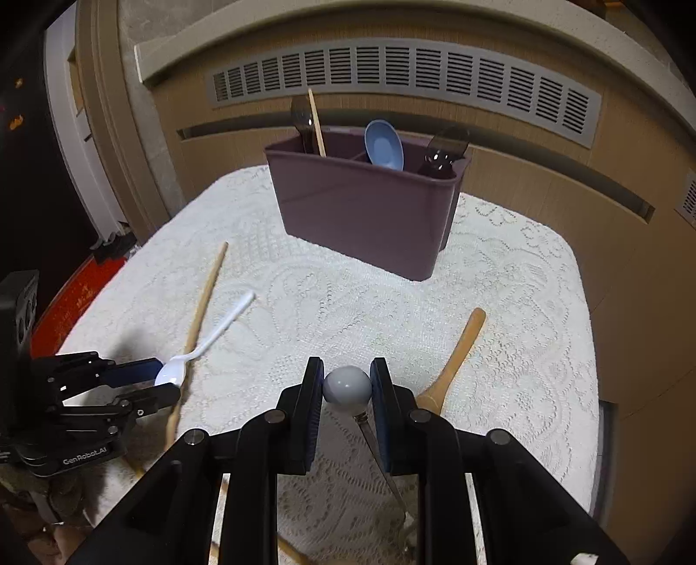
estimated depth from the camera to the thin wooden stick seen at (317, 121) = 26 cm
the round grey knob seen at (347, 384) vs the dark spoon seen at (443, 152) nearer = the round grey knob
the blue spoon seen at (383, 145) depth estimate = 23 cm
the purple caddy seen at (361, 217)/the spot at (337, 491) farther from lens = the purple caddy seen at (361, 217)
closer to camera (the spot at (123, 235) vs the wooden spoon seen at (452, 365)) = the wooden spoon seen at (452, 365)
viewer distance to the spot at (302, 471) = 6 cm
